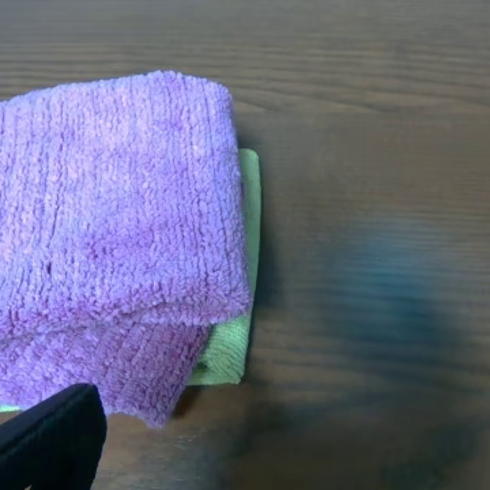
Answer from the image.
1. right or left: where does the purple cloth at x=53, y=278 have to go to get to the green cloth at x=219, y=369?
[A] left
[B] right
B
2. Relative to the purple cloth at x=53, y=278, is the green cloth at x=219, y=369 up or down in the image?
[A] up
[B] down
B
